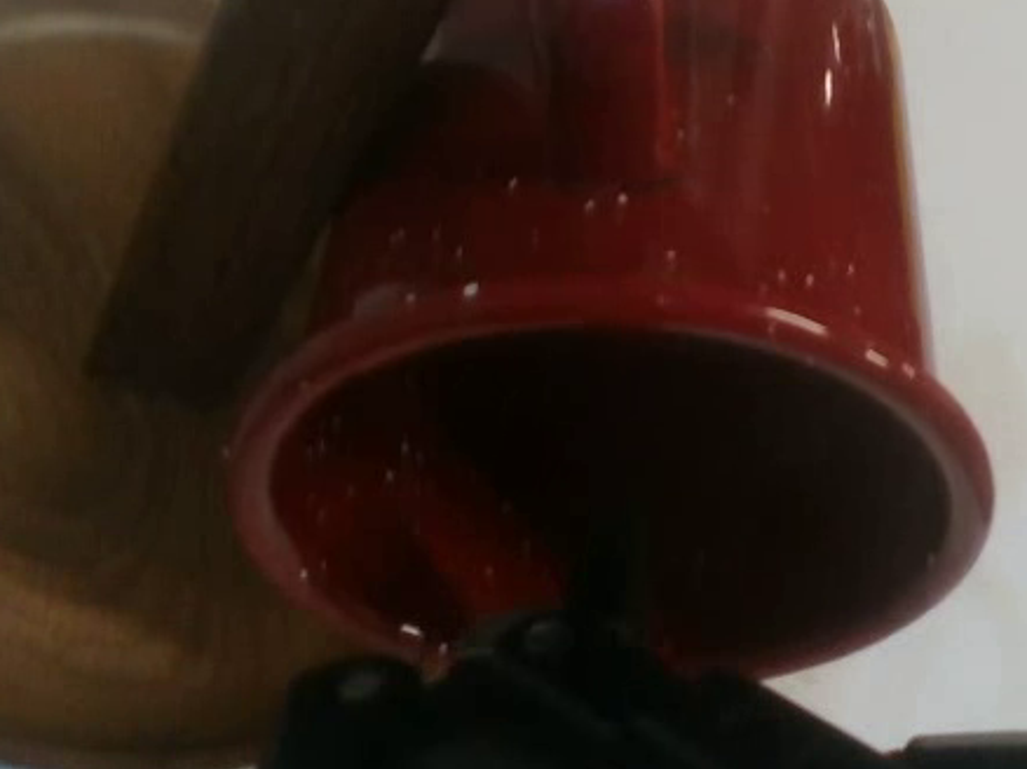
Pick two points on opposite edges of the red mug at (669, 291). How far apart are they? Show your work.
True size ≈ 8.2 cm
Opposite edges: (398, 143), (985, 463)
Apparent size = √((985 - 398)² + (463 - 143)²) = 669 px
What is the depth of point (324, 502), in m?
0.202
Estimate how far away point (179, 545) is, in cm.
23.2
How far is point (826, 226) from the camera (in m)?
0.171
